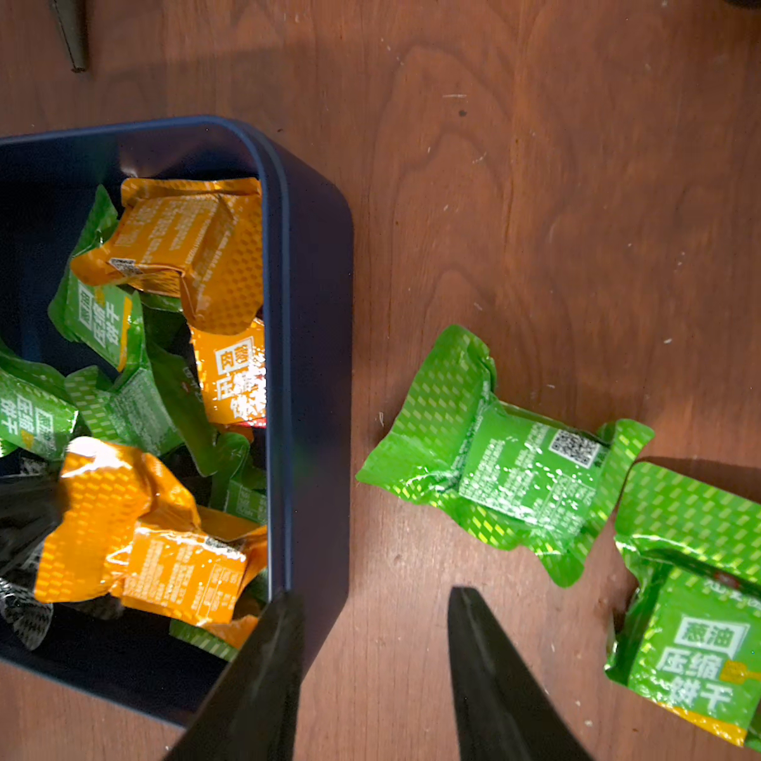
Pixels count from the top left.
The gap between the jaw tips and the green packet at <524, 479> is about sixty-seven millimetres.
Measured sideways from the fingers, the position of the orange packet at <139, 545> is ninety-five millimetres to the left.
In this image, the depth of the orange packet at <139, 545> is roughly one hundred sixty-three millimetres.
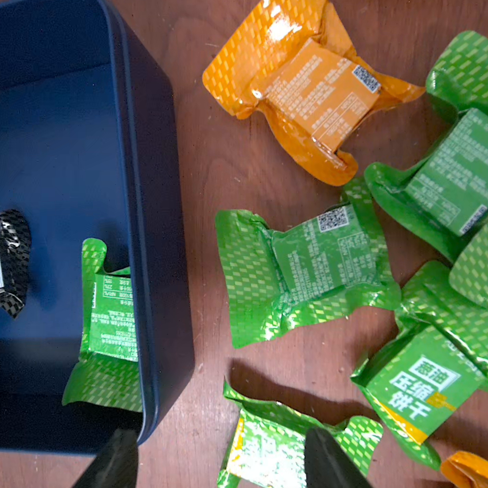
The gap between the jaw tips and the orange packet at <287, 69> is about one hundred forty-nine millimetres.
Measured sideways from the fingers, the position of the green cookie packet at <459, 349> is one hundred three millimetres to the right.
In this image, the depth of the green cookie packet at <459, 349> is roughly one hundred forty-three millimetres.
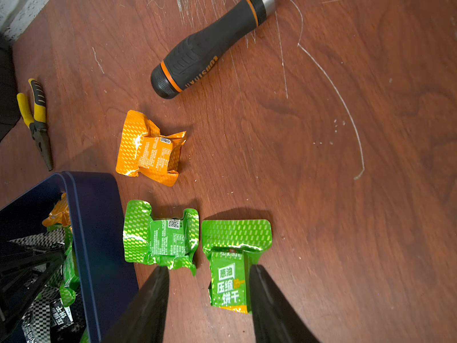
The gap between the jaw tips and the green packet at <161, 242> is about one hundred nine millimetres.
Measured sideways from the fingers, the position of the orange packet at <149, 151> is sixty-eight millimetres to the left.
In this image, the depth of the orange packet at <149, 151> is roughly two hundred three millimetres.
